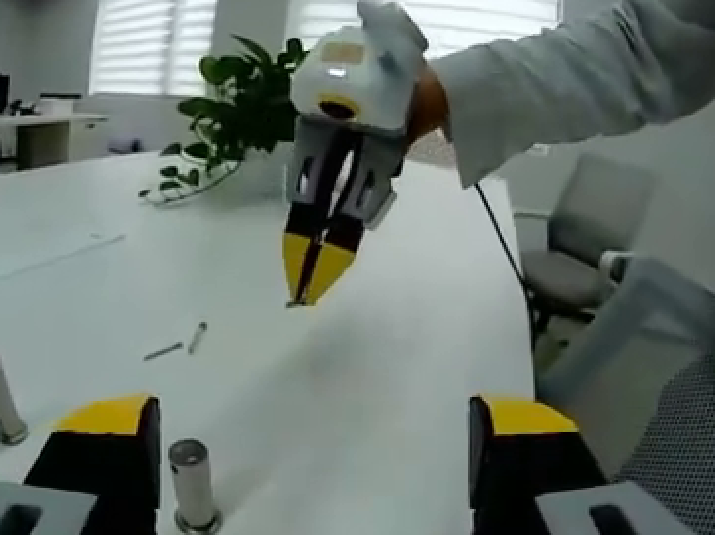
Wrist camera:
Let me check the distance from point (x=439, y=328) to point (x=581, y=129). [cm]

Roughly 25.7 cm.

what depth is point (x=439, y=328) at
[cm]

Looks like 45.8 cm.

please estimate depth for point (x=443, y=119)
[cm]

About 30.5 cm from the camera.

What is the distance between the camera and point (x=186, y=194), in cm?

It's roughly 81.5 cm from the lens.

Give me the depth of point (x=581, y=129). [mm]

About 309 mm.

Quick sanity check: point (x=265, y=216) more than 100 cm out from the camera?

No

